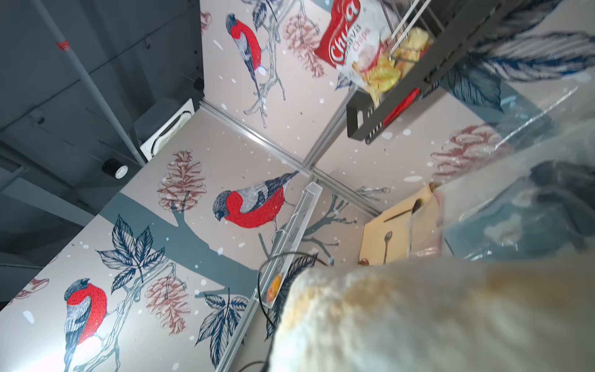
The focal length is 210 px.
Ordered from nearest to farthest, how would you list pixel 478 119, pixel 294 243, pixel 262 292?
pixel 478 119 → pixel 262 292 → pixel 294 243

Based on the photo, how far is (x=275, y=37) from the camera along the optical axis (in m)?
0.61

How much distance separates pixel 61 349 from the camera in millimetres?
535

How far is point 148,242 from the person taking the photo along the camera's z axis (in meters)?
0.69

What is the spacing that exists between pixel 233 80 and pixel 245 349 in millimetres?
871

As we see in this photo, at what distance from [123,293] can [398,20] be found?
37.39 inches

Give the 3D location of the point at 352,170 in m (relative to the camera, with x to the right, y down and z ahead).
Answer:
(0.234, -0.052, 0.901)

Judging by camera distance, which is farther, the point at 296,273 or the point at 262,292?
the point at 296,273

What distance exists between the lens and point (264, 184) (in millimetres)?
899

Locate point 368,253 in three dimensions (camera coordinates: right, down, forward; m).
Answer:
(0.291, 0.268, 0.863)

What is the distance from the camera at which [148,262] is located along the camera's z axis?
0.67 metres

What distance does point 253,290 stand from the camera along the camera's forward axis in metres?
0.74

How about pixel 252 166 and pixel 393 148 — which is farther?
pixel 252 166

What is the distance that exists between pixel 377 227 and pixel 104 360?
96.2cm

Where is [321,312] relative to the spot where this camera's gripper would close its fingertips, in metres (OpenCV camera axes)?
(0.006, -0.017, -0.037)

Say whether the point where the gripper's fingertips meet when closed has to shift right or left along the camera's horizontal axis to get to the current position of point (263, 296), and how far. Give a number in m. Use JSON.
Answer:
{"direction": "left", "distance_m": 0.111}

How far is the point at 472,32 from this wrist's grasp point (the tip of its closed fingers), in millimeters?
452

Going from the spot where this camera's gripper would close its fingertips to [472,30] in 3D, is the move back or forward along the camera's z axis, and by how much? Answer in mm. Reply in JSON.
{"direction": "forward", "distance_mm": 231}

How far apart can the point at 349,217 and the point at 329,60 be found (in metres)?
0.64

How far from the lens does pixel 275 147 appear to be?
0.95m

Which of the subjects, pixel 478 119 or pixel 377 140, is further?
pixel 377 140

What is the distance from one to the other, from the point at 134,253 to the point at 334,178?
0.80 metres

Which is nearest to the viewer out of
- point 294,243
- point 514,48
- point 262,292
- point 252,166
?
point 514,48

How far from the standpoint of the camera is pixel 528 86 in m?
0.47

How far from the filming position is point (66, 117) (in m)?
2.23

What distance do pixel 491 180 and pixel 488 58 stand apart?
0.27 m

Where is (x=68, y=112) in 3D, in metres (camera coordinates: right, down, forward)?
(-2.472, -0.713, 2.237)
